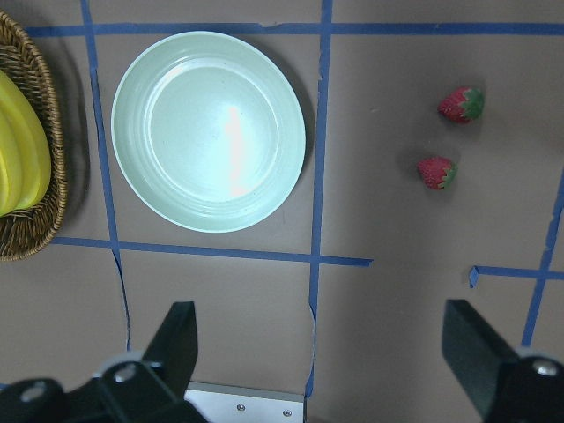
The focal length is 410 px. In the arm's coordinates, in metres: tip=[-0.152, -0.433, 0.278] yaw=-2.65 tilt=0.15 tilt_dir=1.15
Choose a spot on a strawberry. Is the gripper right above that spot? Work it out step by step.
Strawberry: pixel (437, 171)
Spot straight below the gripper: (337, 168)
Gap right in the picture ≈ 0.093 m
Gap up in the picture ≈ 0.004 m
Picture right, in the arm's axes = (cos(yaw), sin(yaw)) = (cos(-2.65), sin(-2.65)) = (-0.882, -0.472)
Picture up, in the arm's axes = (-sin(yaw), cos(yaw)) = (0.472, -0.882)
Move = gap right * picture right + gap up * picture up = 0.093 * (-0.882, -0.472) + 0.004 * (0.472, -0.882) = (-0.080, -0.047) m
New position = tip + move = (-0.152, -0.433) + (-0.080, -0.047) = (-0.232, -0.480) m
Distance to move = sqrt((-0.080)^2 + (-0.047)^2) = 0.093 m
Lined up (within 0.02 m)? 0.093 >= 0.02, so no
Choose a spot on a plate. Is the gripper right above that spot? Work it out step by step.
Plate: pixel (208, 132)
Spot straight below the gripper: (337, 168)
Gap right in the picture ≈ -0.131 m
Gap up in the picture ≈ 0.039 m
Picture right, in the arm's axes = (cos(yaw), sin(yaw)) = (cos(-2.65), sin(-2.65)) = (-0.882, -0.472)
Picture up, in the arm's axes = (-sin(yaw), cos(yaw)) = (0.472, -0.882)
Move = gap right * picture right + gap up * picture up = -0.131 * (-0.882, -0.472) + 0.039 * (0.472, -0.882) = (0.134, 0.027) m
New position = tip + move = (-0.152, -0.433) + (0.134, 0.027) = (-0.018, -0.406) m
Distance to move = sqrt(0.134^2 + 0.027^2) = 0.137 m
Lined up (within 0.02 m)? 0.137 >= 0.02, so no
